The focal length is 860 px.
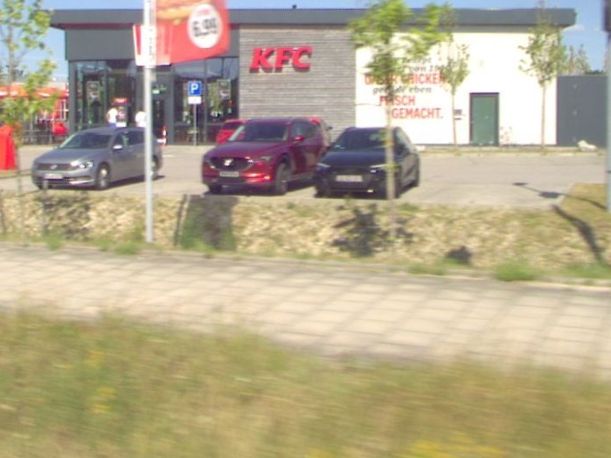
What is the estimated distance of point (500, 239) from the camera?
15.1 metres

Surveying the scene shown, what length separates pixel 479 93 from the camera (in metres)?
39.1

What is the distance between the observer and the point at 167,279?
797 cm

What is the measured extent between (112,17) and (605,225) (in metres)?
30.4

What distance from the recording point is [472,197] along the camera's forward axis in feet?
61.6

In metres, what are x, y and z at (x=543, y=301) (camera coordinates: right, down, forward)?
(1.83, 0.53, 7.08)

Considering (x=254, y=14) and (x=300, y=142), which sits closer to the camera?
(x=300, y=142)

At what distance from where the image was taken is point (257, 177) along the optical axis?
18.7 meters

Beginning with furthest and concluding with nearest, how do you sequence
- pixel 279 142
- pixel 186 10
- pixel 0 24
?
pixel 279 142 > pixel 0 24 > pixel 186 10

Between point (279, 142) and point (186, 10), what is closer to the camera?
point (186, 10)

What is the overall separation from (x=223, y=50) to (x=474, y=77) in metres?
28.6

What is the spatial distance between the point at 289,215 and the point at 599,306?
407 inches

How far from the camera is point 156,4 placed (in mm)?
12530

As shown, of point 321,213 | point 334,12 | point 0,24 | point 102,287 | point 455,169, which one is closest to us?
point 102,287

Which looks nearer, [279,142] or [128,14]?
[279,142]

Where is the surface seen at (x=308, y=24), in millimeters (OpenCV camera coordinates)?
(88, -9102, 39424)

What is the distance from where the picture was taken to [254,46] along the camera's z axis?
39.8 meters

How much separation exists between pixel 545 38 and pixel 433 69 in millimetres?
6204

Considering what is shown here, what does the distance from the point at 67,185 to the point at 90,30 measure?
21036 millimetres

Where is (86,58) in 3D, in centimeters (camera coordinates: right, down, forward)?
(-1083, -806, 4085)

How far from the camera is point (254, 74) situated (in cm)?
3997

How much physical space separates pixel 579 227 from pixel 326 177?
5.21 metres

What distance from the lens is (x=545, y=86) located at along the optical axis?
3389cm
